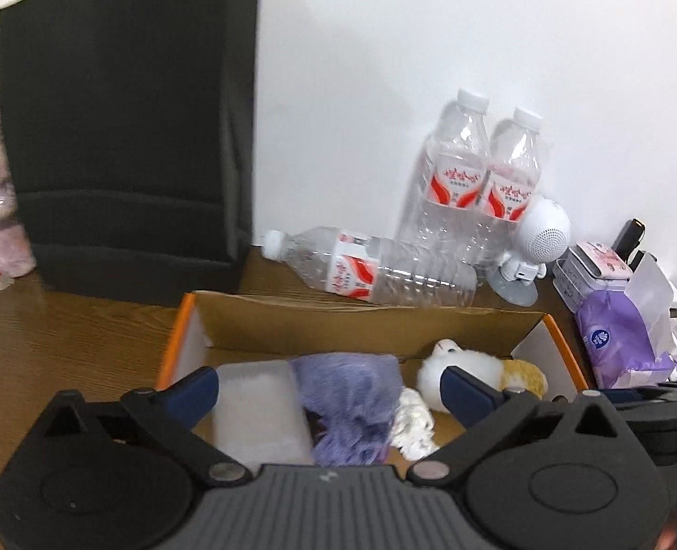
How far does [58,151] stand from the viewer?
0.22 meters

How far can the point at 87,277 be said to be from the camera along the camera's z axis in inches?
11.81

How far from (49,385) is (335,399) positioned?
267 millimetres

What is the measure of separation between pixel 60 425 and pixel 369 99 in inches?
13.77

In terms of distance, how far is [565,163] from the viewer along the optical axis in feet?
1.17

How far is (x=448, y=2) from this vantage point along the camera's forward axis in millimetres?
245

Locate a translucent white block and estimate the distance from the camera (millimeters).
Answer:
(257,410), 219 millimeters

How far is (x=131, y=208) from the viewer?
257mm

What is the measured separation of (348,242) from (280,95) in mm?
165

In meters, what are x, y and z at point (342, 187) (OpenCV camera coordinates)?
(0.005, -0.099, 0.387)

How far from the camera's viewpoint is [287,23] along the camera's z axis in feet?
0.86

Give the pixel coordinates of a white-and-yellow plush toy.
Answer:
(472, 368)

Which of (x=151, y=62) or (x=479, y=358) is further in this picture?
(x=479, y=358)

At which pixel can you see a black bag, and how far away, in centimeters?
[130, 129], 21.3 centimeters

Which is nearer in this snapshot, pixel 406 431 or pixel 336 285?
pixel 406 431

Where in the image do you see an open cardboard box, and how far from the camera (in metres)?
[356, 318], 0.279 metres

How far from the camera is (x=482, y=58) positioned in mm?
283

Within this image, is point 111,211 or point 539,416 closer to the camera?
point 539,416

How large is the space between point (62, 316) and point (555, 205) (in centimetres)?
57.4

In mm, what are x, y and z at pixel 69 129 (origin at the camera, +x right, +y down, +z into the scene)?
(-220, -122, 205)

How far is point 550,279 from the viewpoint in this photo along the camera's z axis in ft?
1.52
